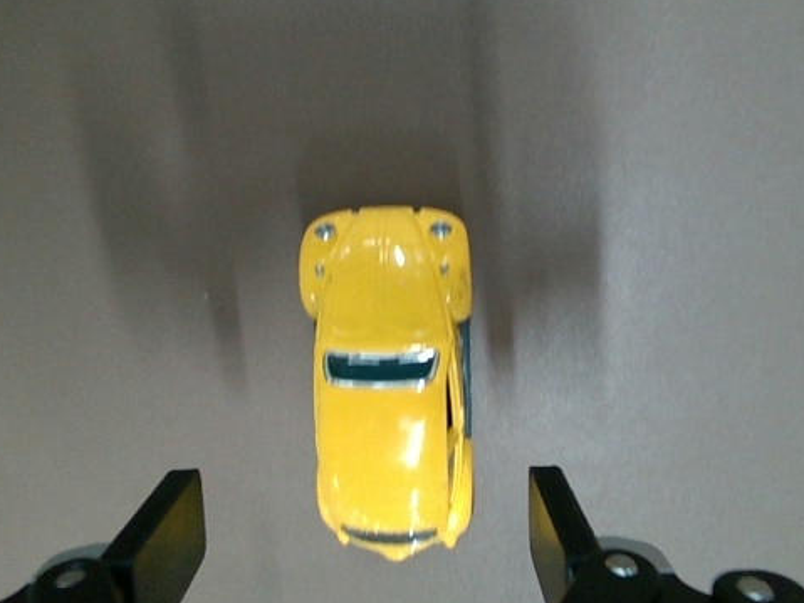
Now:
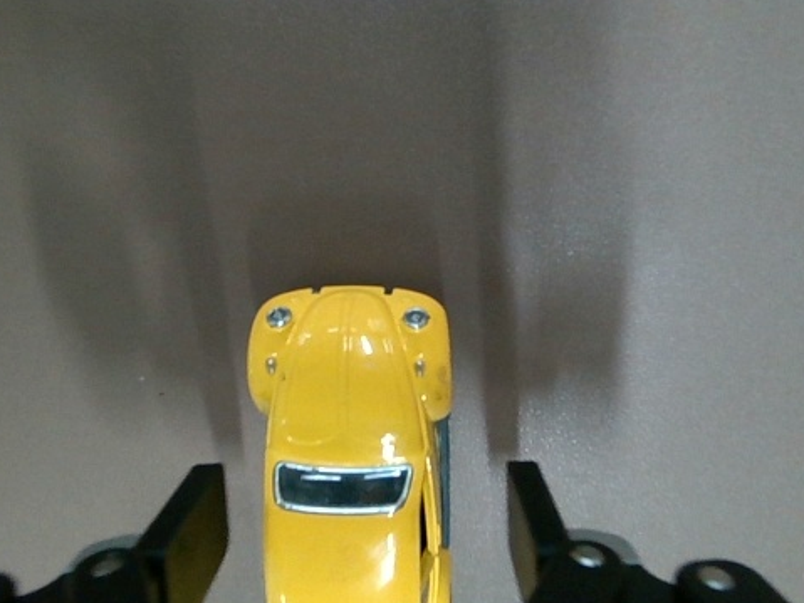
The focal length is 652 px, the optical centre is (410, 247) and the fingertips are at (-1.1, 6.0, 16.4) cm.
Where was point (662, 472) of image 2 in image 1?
[656, 370]
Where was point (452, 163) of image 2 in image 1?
[464, 104]
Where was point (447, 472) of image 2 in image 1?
[468, 372]
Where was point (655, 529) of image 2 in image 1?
[649, 422]
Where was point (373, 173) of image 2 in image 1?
[399, 112]
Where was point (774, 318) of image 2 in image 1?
[749, 230]
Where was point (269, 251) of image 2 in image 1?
[313, 179]
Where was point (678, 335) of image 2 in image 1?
[665, 247]
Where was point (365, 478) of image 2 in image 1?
[399, 363]
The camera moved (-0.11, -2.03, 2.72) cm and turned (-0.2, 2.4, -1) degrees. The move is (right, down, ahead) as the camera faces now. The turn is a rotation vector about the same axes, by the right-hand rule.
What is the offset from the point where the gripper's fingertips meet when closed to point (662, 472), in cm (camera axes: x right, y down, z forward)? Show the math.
In image 1: (656, 370)
Lens distortion: small
Corrected for the turn = (656, 370) rotated by (0.2, -2.4, 1) degrees = (623, 370)
Shift in y = 370 - 472 = -102 px
Pixels from centre = 370 - 247 = 123 px
Depth = (focal length · move down - pixels from centre · move ahead) / shift = (652 · (-2.03) - 123 · 2.72) / (-102) = (-1323.56 - 334.56) / (-102) = -1658.12 / (-102) = 16.3 cm
Right of the camera = (x - centre x) · depth / focal length = (662 - 410) · 16.3 / 652 = 6.3 cm
Down from the camera = (y - centre y) · depth / focal length = (472 - 247) · 16.3 / 652 = 5.6 cm
From the fingertips = (right, down, depth) - fingertips = (6.3, 5.6, 16.3) - (-1.1, 6.0, 16.4) = (7.4, -0.4, -0.1) cm
If I closed now, would that point be between the fingertips? no
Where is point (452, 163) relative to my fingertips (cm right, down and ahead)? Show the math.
In image 1: (464, 104)
Lens distortion: small
Corrected for the turn = (464, 104) rotated by (0.2, -2.4, 1) degrees = (439, 103)
Shift in y = 103 - 163 = -60 px
Pixels from centre = 103 - 247 = -144 px
Depth = (focal length · move down - pixels from centre · move ahead) / shift = (652 · (-2.03) - (-144) · 2.72) / (-60) = (-1323.56 - (-391.68)) / (-60) = -931.88 / (-60) = 15.5 cm
Right of the camera = (x - centre x) · depth / focal length = (452 - 410) · 15.5 / 652 = 1.0 cm
Down from the camera = (y - centre y) · depth / focal length = (163 - 247) · 15.5 / 652 = -2.0 cm
From the fingertips = (right, down, depth) - fingertips = (1.0, -2.0, 15.5) - (-1.1, 6.0, 16.4) = (2.1, -8.0, -0.9) cm
If I closed now, would that point be between the fingertips? no
